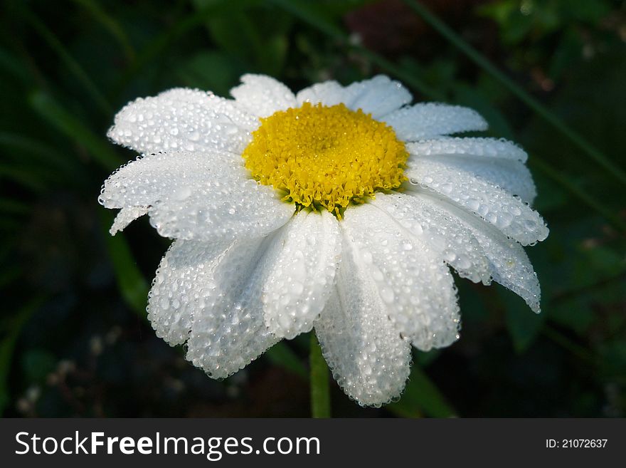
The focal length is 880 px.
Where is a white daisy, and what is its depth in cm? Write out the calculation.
Pixel: (320, 221)
Endpoints: (99, 199), (540, 238)
Size in the image = sqrt((540 - 99)^2 + (238 - 199)^2) = 443 px
Physical size ≈ 5.8 cm
Depth = focal length * physical size / size in the image = 880 * 5.8 / 443 = 11.5 cm
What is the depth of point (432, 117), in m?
0.139
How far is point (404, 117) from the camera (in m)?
0.139
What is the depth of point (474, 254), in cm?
11.2
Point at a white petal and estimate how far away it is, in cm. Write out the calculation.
Pixel: (196, 196)
Endpoints: (105, 181), (292, 214)
Size in the image = sqrt((292 - 105)^2 + (214 - 181)^2) = 190 px
Physical size ≈ 2.4 cm
Depth = focal length * physical size / size in the image = 880 * 2.4 / 190 = 11.1 cm
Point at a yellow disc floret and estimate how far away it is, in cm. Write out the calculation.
Pixel: (325, 155)
Endpoints: (244, 151), (405, 161)
Size in the image = sqrt((405 - 244)^2 + (161 - 151)^2) = 161 px
Physical size ≈ 2.3 cm
Depth = focal length * physical size / size in the image = 880 * 2.3 / 161 = 12.6 cm
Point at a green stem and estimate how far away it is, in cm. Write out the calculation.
Pixel: (319, 381)
Endpoints: (314, 332), (321, 417)
Size in the image = sqrt((321 - 314)^2 + (417 - 332)^2) = 85 px
Physical size ≈ 1.2 cm
Depth = focal length * physical size / size in the image = 880 * 1.2 / 85 = 12.4 cm
